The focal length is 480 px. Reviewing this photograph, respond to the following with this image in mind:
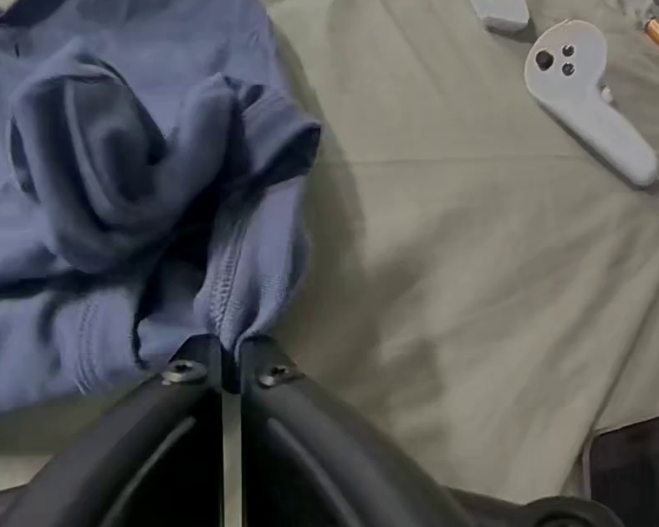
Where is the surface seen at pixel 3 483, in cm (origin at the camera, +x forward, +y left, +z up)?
(15.6, 12.5, -10.1)

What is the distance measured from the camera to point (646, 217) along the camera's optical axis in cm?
28.4

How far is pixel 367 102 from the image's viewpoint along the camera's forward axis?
28.7 cm

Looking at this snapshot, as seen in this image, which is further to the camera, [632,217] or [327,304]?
[632,217]

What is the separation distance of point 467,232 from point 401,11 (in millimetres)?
202

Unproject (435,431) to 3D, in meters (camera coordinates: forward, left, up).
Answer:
(0.204, -0.048, -0.075)

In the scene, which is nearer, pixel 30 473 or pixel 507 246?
pixel 30 473

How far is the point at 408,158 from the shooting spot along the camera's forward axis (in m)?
0.271

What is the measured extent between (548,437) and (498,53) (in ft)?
0.906

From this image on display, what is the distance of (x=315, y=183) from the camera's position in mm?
252

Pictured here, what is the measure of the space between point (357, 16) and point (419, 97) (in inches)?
3.61

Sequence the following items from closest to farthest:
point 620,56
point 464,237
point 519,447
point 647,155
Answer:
1. point 519,447
2. point 464,237
3. point 647,155
4. point 620,56

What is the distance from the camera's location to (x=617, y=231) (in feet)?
0.895

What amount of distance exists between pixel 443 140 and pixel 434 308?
0.363 feet

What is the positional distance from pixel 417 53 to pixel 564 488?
11.34 inches

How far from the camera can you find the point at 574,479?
202mm

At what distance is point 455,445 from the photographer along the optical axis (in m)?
0.203

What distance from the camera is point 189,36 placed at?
276 millimetres

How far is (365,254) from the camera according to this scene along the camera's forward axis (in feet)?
0.779

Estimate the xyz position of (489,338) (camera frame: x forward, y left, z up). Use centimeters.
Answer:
(22.9, -7.8, -3.9)

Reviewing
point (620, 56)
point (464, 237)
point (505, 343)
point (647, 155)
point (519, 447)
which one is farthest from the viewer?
point (620, 56)

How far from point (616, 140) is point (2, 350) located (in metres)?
0.365

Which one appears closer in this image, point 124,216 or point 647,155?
point 124,216
